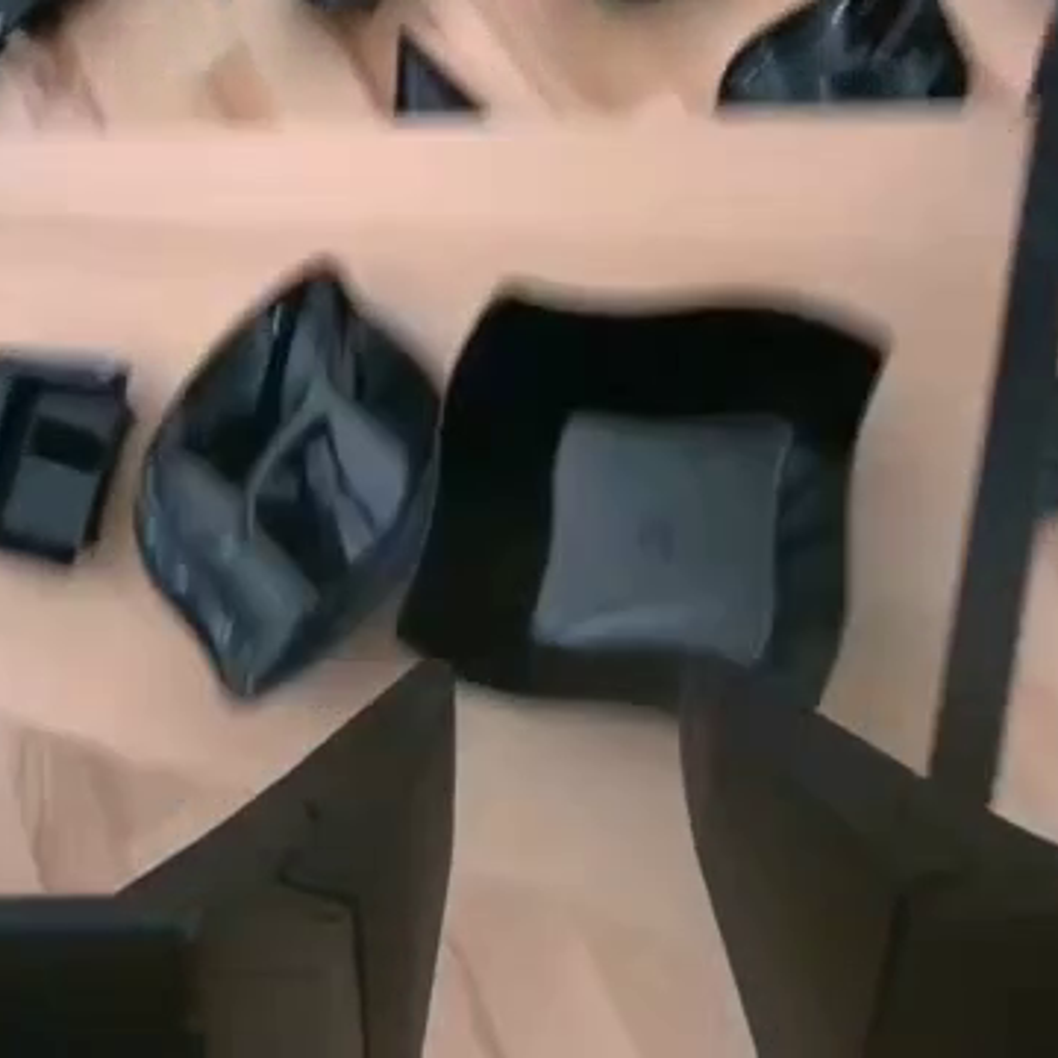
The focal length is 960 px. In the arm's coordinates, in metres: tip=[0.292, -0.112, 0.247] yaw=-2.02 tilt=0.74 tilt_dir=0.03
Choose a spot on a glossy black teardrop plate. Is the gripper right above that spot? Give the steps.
Glossy black teardrop plate: pixel (853, 48)
Going straight down, the gripper lands at: (791, 774)
Gap right in the image ≈ 0.048 m
Gap up in the image ≈ 0.266 m
Image right, in the arm's axes = (cos(yaw), sin(yaw)) = (cos(-2.02), sin(-2.02)) = (-0.434, -0.901)
Image up, in the arm's axes = (-sin(yaw), cos(yaw)) = (0.901, -0.434)
Move = gap right × image right + gap up × image up = 0.048 × (-0.434, -0.901) + 0.266 × (0.901, -0.434) = (0.219, -0.159) m
Target = tip + move = (0.292, -0.112) + (0.219, -0.159) = (0.511, -0.271) m
Distance to move = √(0.219² + (-0.159)²) = 0.271 m
Lined up (within 0.02 m)? 0.271 ≥ 0.02, so no
